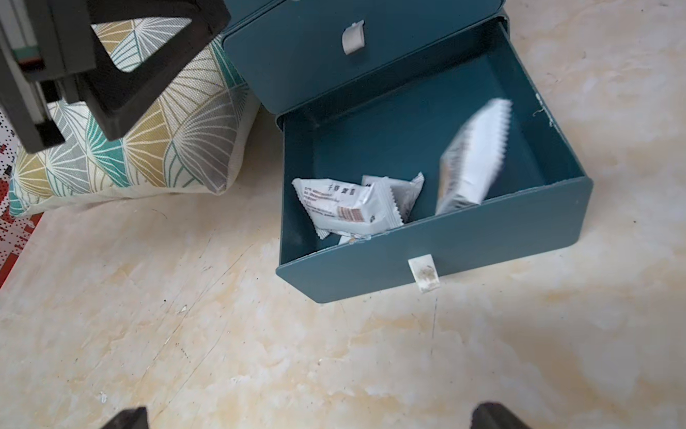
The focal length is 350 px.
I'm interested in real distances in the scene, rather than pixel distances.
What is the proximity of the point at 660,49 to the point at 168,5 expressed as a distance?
33.6cm

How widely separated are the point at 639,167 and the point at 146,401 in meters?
0.423

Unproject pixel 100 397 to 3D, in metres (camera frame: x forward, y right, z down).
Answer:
(0.324, -0.251, 0.176)

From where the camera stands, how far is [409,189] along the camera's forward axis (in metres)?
0.285

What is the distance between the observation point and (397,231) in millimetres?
212

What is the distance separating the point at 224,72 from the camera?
34.1 cm

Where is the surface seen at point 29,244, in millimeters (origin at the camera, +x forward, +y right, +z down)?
(594, -596, 52)

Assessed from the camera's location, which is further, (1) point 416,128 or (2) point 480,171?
(1) point 416,128

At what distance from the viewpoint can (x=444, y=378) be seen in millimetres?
223

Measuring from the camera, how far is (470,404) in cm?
21.1

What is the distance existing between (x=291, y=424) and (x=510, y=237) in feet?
0.623

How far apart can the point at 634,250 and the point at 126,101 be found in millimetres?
282

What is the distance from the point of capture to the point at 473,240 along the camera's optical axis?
223 millimetres

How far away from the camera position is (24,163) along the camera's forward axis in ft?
1.361

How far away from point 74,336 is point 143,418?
42.4 centimetres

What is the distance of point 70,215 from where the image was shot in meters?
0.566

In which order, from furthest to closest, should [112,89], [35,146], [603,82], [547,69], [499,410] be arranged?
[547,69] > [603,82] > [112,89] > [35,146] > [499,410]

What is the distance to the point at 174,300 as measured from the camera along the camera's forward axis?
351 mm

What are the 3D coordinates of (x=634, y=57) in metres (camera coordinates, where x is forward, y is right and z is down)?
(0.290, 0.214, -0.107)

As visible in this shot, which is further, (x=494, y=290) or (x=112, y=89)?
(x=494, y=290)

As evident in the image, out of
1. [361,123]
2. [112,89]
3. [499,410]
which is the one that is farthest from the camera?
[361,123]

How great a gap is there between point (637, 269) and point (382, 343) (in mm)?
154

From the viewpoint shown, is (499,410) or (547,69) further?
(547,69)
